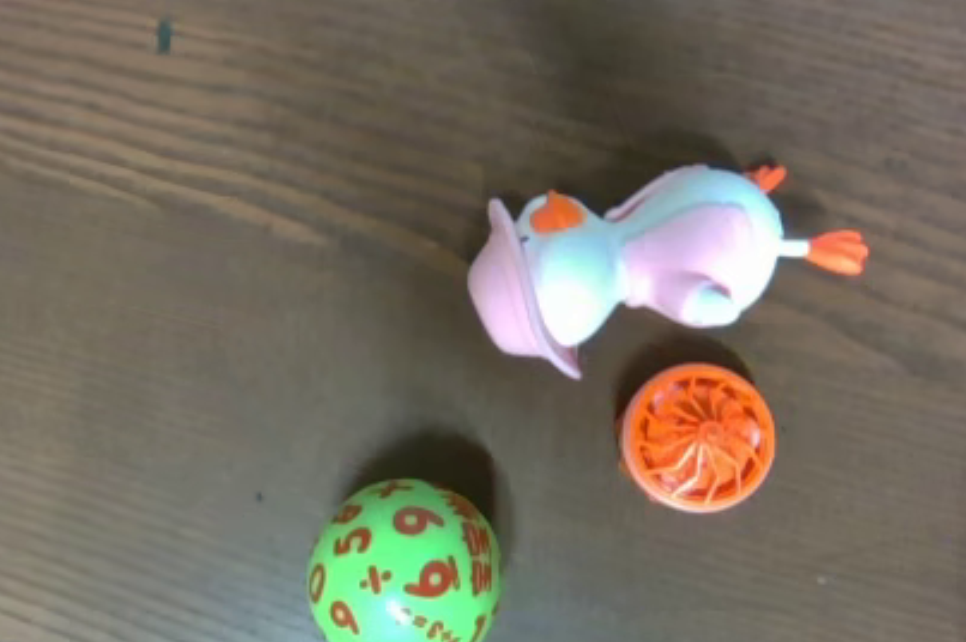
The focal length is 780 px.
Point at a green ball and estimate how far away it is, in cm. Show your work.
Pixel: (406, 573)
Edges: (325, 529), (487, 627)
Size in pixels = √((487 - 325)² + (627 - 529)²) = 189 px
True size ≈ 6.0 cm
Depth = focal length · true size / size in pixels = 780 · 6.0 / 189 = 24.8 cm
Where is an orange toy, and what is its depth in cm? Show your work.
Pixel: (698, 427)
Edges: (644, 385), (751, 492)
Size in pixels = √((751 - 644)² + (492 - 385)²) = 151 px
True size ≈ 5.2 cm
Depth = focal length · true size / size in pixels = 780 · 5.2 / 151 = 26.9 cm
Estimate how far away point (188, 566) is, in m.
0.31
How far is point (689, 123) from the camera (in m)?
0.30
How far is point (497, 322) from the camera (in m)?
0.27
